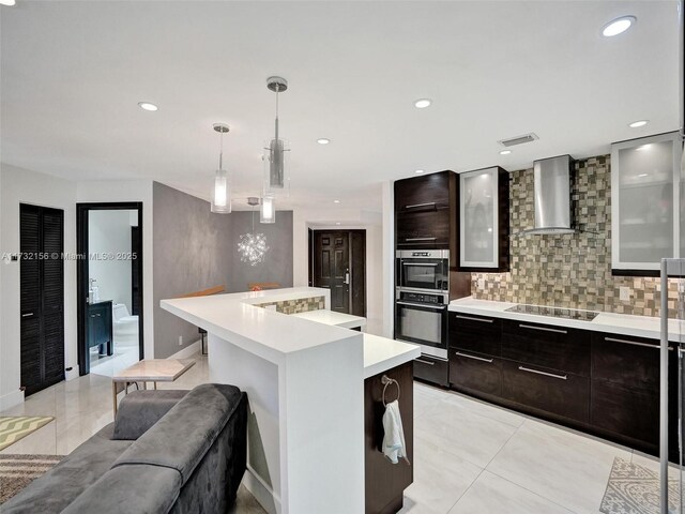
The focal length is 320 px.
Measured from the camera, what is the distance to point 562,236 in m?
3.39

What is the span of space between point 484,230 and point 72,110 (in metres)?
3.79

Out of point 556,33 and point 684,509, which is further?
point 556,33

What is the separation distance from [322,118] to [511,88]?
119 cm

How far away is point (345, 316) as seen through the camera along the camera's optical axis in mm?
3285

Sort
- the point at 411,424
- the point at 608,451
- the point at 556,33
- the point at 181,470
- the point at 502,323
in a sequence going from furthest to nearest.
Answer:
the point at 502,323
the point at 608,451
the point at 411,424
the point at 556,33
the point at 181,470

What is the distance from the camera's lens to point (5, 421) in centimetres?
301

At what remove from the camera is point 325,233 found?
764 centimetres

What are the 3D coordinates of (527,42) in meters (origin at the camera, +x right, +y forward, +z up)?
(0.84, 1.45, 0.98)

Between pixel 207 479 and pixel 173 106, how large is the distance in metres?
2.09

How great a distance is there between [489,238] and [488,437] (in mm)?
2004

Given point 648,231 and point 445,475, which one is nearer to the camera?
point 445,475

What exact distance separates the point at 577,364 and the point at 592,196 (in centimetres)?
166

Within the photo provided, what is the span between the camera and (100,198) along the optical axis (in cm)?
419

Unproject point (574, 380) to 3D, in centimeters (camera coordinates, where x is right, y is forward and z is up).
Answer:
(204, 281, -109)

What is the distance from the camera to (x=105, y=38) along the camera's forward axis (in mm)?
1402

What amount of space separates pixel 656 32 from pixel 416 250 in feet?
8.94

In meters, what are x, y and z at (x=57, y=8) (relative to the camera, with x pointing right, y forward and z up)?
(-1.12, 1.25, 0.98)

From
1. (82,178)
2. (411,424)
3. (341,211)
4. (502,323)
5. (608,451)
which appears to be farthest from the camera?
(341,211)

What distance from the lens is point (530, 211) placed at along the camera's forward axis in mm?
3588

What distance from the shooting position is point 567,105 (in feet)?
6.74

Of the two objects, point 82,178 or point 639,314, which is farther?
point 82,178

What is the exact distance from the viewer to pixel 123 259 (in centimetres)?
451
